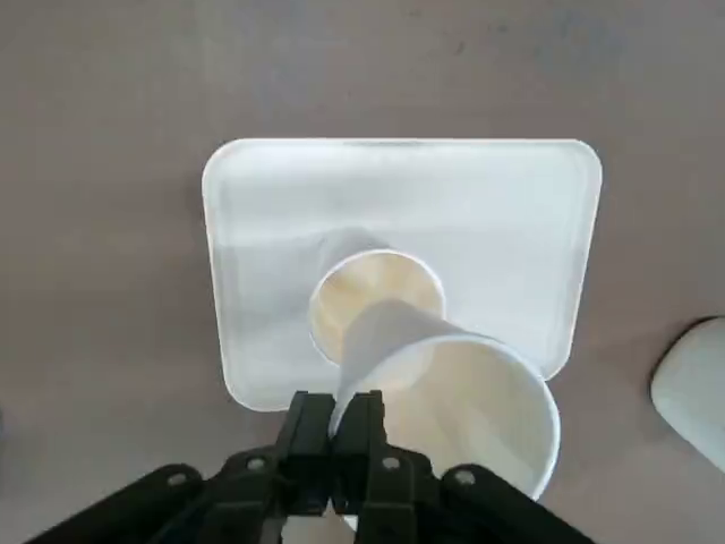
- lens-to-spot at pixel x=188, y=254 distance (mm): 327
- far object the spot at pixel x=510, y=253 vs the spot at pixel x=139, y=176: spot at pixel x=510, y=253
- nearer the camera, the spot at pixel x=237, y=364 or the spot at pixel x=619, y=377: spot at pixel x=237, y=364
